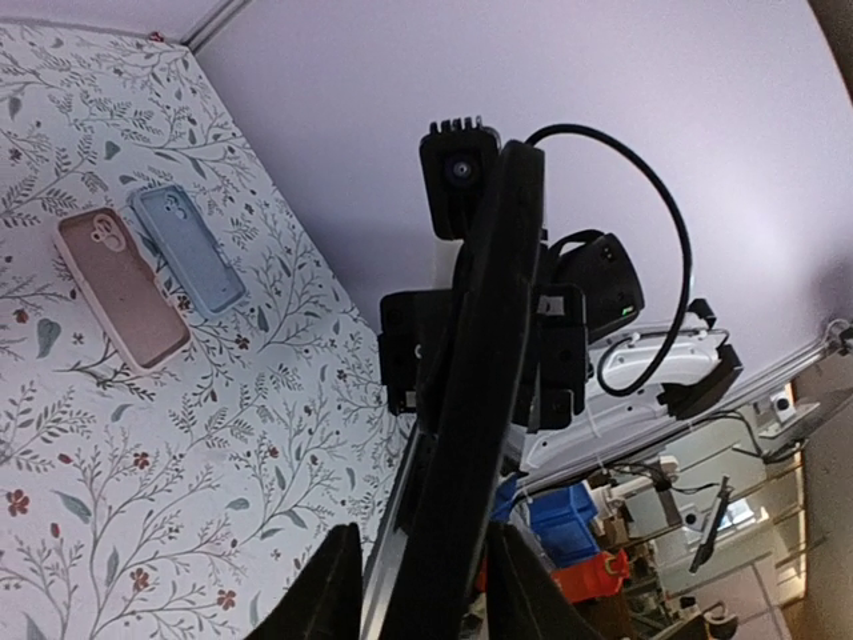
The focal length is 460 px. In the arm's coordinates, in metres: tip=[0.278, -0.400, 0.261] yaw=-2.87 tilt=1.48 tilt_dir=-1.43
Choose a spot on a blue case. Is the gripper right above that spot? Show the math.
Blue case: pixel (167, 212)
Going straight down, the gripper lands at: (66, 598)
Gap right in the picture ~ -0.106 m, after correcting for the viewing angle (in raw pixels, the point is right of the landing spot)
Gap up in the picture ~ 0.350 m
Picture right, in the arm's axes = (cos(yaw), sin(yaw)) = (cos(-2.87), sin(-2.87)) = (-0.963, -0.268)
Picture up, in the arm's axes = (-sin(yaw), cos(yaw)) = (0.268, -0.963)
Move = gap right * picture right + gap up * picture up = -0.106 * (-0.963, -0.268) + 0.350 * (0.268, -0.963) = (0.196, -0.309) m
Goal = tip + move = (0.278, -0.400) + (0.196, -0.309) = (0.474, -0.709) m
Length of the move = sqrt(0.196**2 + (-0.309)**2) = 0.366 m
Lined up (within 0.02 m)? 0.366 >= 0.02, so no
